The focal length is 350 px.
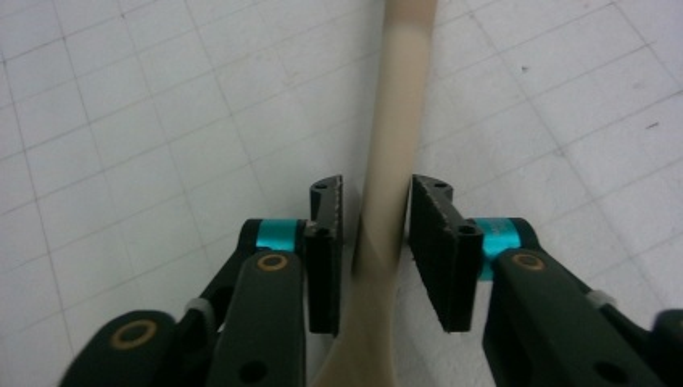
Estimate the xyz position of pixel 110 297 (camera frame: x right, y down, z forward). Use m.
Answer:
(-0.073, 0.033, 0.109)

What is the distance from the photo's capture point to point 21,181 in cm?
12.0

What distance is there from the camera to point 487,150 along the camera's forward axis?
11.5 centimetres

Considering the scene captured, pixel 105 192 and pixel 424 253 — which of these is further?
pixel 105 192

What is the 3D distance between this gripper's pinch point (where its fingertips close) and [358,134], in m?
0.027

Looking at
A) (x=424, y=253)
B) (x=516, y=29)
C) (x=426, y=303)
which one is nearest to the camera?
(x=424, y=253)

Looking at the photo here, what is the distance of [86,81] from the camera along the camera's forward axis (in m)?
0.128

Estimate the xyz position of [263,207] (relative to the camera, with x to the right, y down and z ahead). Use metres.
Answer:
(-0.025, 0.005, 0.114)

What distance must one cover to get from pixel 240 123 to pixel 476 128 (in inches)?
3.14

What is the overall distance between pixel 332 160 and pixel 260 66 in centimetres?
4.4

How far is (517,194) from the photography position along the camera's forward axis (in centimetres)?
11.1

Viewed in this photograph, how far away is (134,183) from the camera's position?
0.118 m

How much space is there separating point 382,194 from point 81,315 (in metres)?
0.101

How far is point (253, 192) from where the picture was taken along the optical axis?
11.5 cm

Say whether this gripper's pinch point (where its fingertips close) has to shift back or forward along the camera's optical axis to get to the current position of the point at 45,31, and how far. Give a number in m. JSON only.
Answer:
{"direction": "forward", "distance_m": 0.021}

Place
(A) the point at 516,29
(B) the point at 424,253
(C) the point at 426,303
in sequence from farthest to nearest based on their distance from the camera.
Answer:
(A) the point at 516,29 > (C) the point at 426,303 > (B) the point at 424,253

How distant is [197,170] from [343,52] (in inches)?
2.59

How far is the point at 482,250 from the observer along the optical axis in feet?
0.219

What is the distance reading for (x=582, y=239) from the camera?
107 millimetres

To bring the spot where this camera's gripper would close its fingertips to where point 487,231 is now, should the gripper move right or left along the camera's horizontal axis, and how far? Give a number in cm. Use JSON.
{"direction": "right", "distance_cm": 2.2}

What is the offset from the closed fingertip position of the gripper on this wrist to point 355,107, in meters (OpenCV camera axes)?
(-0.004, -0.036, 0.008)

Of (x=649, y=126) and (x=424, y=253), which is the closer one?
(x=424, y=253)

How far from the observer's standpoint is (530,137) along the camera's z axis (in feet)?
0.377

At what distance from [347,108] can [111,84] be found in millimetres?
87

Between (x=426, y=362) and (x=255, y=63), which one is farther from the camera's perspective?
(x=255, y=63)

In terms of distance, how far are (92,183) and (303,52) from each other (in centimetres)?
8.6

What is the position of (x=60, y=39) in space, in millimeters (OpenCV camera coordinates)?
(-107, -58, 132)
